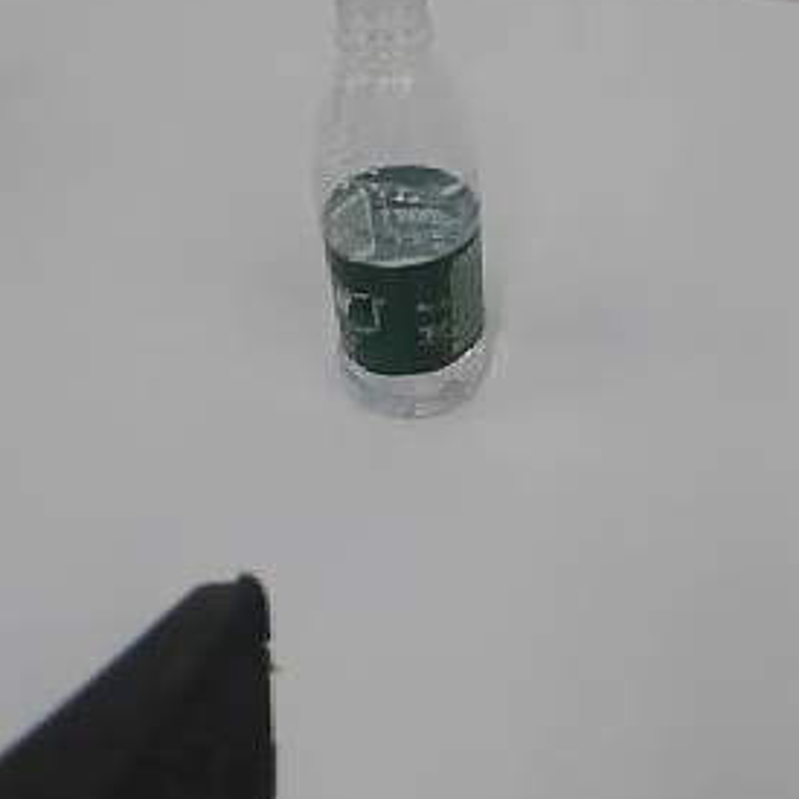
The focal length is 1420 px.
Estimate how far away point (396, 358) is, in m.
0.53
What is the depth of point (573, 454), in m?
0.54
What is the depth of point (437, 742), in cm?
44.9
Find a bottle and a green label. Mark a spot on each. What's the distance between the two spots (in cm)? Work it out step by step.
Bottle: at (390, 172), depth ≈ 49.2 cm
Green label: at (411, 318), depth ≈ 52.0 cm
Gap in the image plane ≈ 5.0 cm
Depth gap = 52.0 − 49.2 = 2.8 cm
Straight-line distance = √(gap in the image plane² + depth gap²) = √(5.0² + 2.8²) = 5.7 cm
